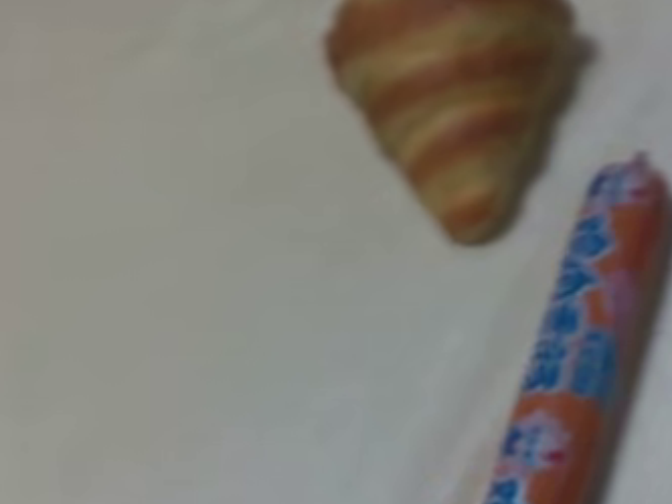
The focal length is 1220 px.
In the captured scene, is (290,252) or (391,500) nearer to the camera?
(391,500)

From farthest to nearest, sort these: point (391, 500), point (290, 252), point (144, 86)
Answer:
point (144, 86) > point (290, 252) > point (391, 500)

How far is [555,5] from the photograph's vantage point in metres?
0.419

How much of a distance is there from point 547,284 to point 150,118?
160 millimetres

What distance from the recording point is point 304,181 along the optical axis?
1.449 feet

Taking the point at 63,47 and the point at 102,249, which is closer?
the point at 102,249

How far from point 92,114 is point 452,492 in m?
0.197

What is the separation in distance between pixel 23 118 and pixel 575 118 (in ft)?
0.668

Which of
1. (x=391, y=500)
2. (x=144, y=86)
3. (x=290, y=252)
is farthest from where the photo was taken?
(x=144, y=86)

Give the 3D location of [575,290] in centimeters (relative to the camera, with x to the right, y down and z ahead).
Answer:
(7.5, 1.2, 37.8)

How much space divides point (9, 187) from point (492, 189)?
0.585ft

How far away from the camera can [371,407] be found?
0.404m

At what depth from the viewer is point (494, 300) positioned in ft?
1.347

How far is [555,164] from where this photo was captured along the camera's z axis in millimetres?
427

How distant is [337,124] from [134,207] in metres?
0.078

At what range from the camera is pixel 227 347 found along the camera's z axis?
1.382ft

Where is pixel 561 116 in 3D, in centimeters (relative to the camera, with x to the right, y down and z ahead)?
(8.0, -4.8, 43.4)

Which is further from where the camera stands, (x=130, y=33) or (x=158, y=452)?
(x=130, y=33)

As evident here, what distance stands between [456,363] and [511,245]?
0.151 feet

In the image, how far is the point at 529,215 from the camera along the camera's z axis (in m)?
0.421

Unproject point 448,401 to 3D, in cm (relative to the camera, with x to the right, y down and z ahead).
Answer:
(3.7, 4.9, 40.0)

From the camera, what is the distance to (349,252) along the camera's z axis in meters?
0.427

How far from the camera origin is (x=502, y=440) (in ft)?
1.278
